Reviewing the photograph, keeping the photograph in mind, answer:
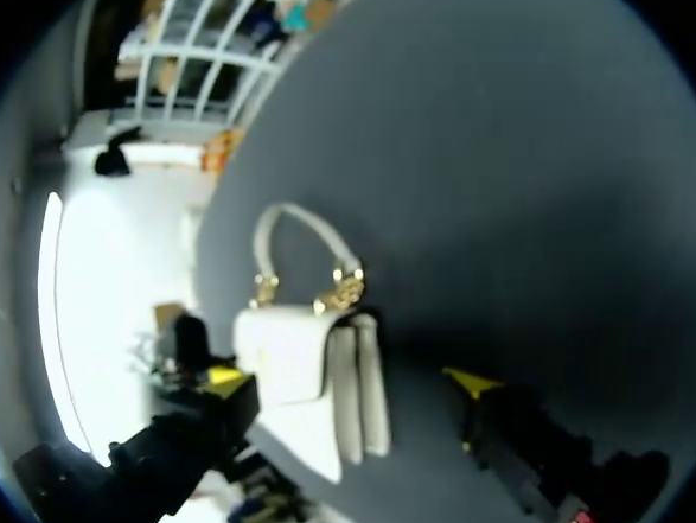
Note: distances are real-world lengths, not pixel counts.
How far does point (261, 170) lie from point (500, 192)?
324 mm

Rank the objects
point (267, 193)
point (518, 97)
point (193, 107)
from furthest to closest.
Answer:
point (193, 107)
point (267, 193)
point (518, 97)

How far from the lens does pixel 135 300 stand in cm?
193.6

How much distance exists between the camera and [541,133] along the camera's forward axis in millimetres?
91

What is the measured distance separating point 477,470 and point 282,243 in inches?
11.50

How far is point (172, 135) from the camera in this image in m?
2.37

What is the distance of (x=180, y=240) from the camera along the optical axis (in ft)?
7.96

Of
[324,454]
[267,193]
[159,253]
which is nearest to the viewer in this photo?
[324,454]

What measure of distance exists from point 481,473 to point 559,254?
149 mm

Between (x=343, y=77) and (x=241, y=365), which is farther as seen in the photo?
(x=241, y=365)

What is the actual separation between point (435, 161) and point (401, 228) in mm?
50

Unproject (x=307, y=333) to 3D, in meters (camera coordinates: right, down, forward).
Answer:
(-0.026, 0.047, 0.158)

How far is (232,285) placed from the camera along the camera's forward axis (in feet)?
1.50

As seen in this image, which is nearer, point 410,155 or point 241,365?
point 410,155

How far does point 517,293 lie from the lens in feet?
0.36

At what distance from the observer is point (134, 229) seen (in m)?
2.00

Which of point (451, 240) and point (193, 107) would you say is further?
point (193, 107)

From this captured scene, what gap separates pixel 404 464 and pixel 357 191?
230mm

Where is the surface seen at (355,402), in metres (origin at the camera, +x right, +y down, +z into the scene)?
(0.005, 0.097, 0.156)

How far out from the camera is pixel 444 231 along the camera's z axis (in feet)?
0.47

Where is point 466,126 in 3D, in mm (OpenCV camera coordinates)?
(70, -83, 124)

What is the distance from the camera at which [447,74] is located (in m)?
0.13

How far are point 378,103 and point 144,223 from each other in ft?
9.80
